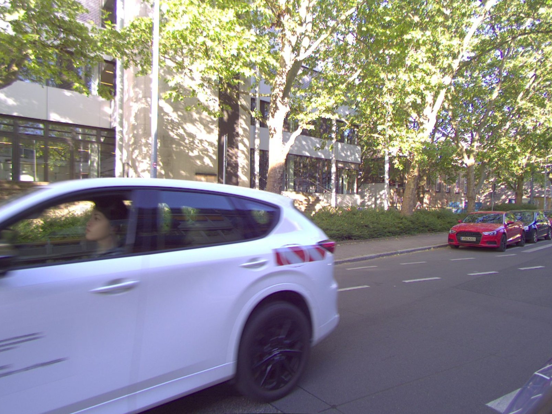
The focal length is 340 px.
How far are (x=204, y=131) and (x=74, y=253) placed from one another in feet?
50.4

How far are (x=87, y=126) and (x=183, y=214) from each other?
774 inches

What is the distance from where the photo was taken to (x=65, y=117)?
1792 centimetres

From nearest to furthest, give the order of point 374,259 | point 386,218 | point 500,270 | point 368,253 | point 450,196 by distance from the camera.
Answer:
1. point 500,270
2. point 374,259
3. point 368,253
4. point 386,218
5. point 450,196

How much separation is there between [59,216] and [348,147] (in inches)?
1307

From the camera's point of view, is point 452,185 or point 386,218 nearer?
point 386,218

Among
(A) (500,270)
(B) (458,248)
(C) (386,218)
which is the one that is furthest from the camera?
(C) (386,218)

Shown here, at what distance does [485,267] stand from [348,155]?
25847 millimetres

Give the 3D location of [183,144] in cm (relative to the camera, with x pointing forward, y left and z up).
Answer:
(1713, 466, 305)

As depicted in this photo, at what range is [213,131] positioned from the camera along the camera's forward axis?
1824 cm

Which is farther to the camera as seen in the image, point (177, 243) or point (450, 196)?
point (450, 196)

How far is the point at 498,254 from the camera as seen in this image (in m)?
11.0

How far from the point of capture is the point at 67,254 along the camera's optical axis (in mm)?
3179

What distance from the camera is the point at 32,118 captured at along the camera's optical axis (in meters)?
17.2

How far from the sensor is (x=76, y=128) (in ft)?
73.6

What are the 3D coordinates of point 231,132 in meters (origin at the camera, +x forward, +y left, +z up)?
(19.00, 2.47, 3.98)

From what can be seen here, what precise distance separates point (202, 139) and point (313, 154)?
47.2ft

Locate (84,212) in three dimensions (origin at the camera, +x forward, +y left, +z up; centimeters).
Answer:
(203, 115, -3)

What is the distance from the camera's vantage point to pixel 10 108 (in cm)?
1641

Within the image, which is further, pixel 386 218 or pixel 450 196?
pixel 450 196

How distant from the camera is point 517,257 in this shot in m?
10.5

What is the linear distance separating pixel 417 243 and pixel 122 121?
1410cm

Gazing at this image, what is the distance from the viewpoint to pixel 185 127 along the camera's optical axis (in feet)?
56.4
